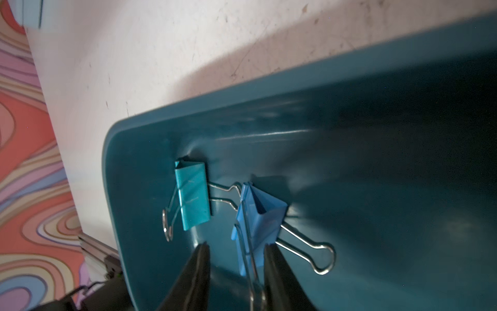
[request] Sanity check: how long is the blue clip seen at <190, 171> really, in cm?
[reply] 5.5 cm
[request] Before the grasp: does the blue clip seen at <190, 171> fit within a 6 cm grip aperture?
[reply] yes
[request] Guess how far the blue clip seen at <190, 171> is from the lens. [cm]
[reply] 15.0 cm
